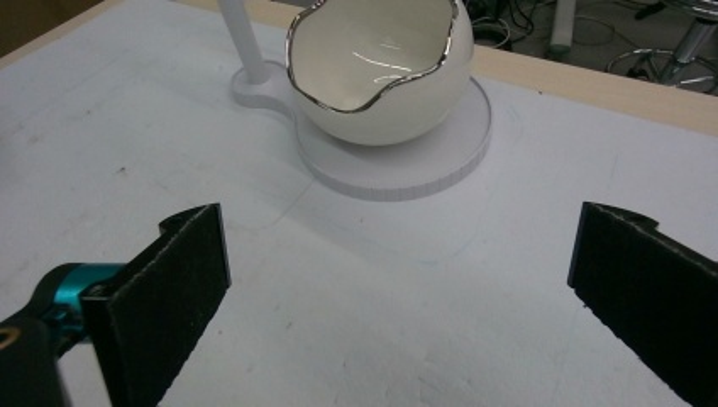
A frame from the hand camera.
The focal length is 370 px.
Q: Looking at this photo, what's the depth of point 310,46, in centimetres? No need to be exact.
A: I'd say 28 cm.
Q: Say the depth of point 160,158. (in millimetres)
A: Maybe 330 mm.
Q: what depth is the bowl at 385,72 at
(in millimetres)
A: I'd estimate 313 mm.
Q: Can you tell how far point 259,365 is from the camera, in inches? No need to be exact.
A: It's 9 in away.
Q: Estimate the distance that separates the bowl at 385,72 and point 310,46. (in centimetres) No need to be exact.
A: Just about 7 cm.
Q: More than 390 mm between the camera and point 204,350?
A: no
